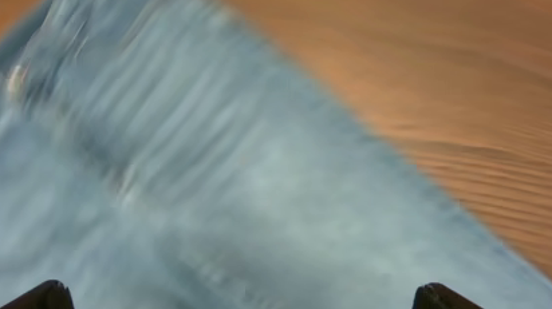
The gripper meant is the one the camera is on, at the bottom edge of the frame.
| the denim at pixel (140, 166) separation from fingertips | 37 cm. |
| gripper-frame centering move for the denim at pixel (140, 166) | Left 11 cm / down 13 cm. |
